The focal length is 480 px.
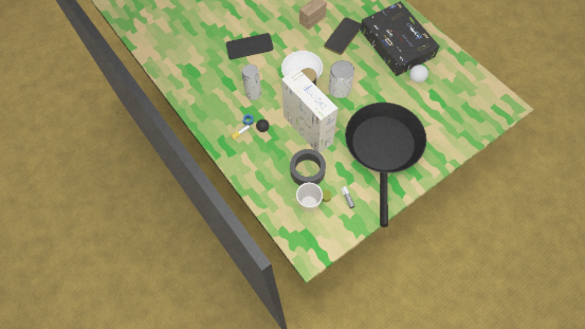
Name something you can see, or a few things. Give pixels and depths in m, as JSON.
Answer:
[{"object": "phone", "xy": [343, 36], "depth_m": 1.665}, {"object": "cup", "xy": [309, 197], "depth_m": 1.431}, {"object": "block", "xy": [312, 13], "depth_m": 1.630}]

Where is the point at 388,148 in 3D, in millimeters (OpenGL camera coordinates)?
(293, 49, -1493)

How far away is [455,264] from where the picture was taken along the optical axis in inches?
79.13

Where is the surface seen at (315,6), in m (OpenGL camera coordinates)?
(0.077, 0.537, -1.640)

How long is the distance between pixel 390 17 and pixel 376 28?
2.62 inches

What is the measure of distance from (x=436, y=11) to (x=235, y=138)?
61.45 inches

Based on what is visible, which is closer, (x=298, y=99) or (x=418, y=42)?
(x=298, y=99)

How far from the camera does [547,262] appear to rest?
2011 millimetres

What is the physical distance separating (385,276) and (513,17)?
4.937 feet

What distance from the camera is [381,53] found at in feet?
5.32

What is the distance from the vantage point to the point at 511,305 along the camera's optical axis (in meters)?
1.95

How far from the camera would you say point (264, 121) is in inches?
58.97

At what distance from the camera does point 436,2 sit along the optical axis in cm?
256.9

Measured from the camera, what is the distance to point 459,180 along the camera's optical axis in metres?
2.16

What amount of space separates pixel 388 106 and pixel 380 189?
28.6cm

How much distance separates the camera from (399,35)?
1599 mm

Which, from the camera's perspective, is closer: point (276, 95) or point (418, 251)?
point (276, 95)
